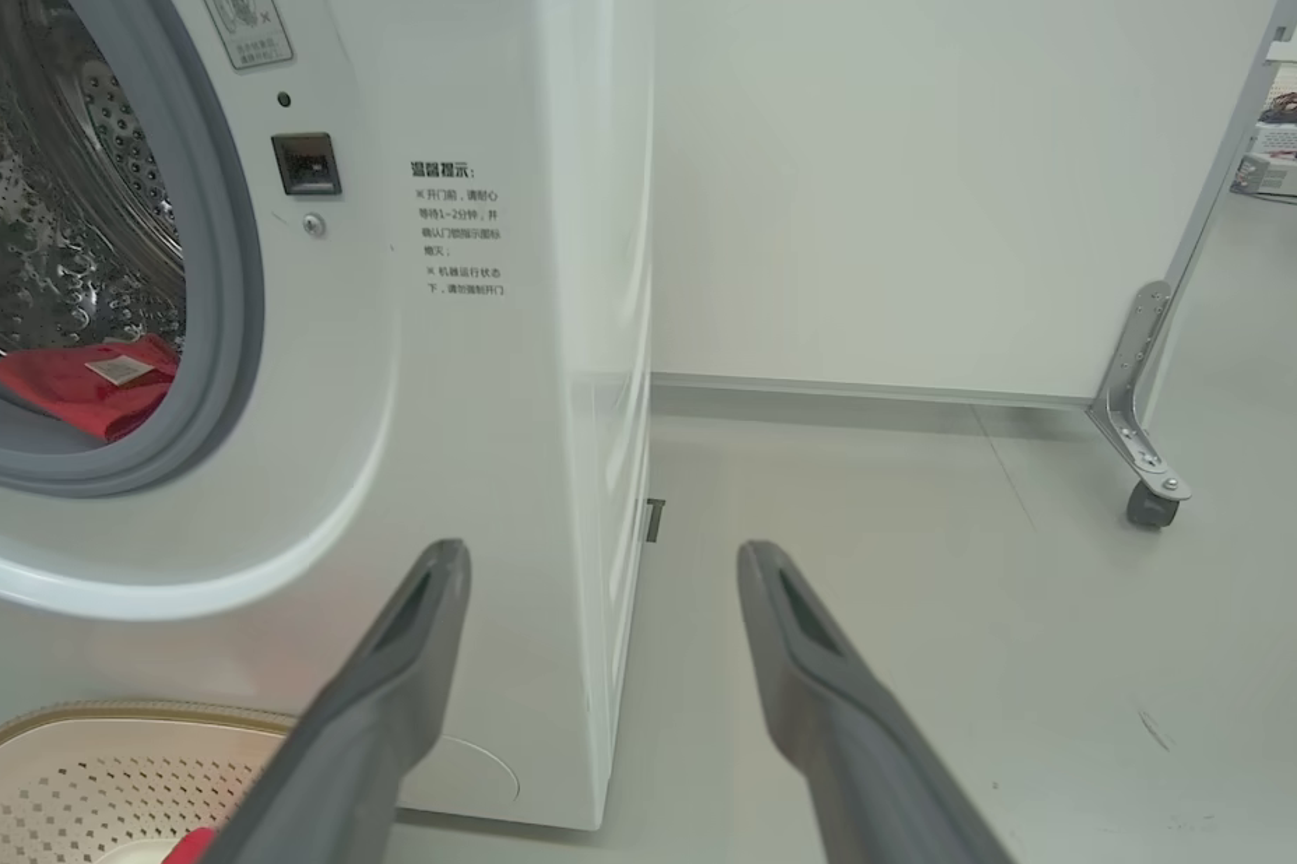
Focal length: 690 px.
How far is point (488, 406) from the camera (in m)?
0.262
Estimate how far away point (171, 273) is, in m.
0.583
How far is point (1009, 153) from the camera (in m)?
0.650
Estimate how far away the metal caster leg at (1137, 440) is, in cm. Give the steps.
Actual size ≈ 22.8 cm
Edge pixels: (1126, 316), (1146, 526)
Size in the image = √((1146 - 1126)² + (526 - 316)²) = 211 px
Depth = focal length × actual size / size in the image = 690 × 22.8 / 211 = 74.6 cm
